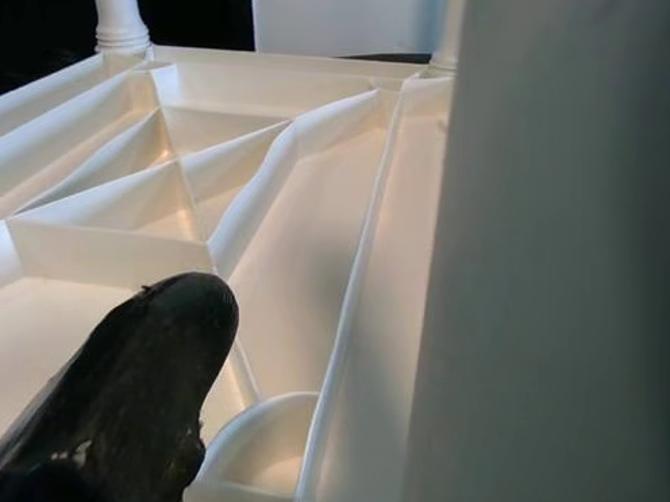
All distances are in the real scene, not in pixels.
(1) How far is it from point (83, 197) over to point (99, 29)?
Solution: 307 millimeters
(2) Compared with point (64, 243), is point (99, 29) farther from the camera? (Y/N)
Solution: Y
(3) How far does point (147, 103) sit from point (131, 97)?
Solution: 16 millimeters
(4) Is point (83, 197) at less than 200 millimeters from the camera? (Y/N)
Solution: N
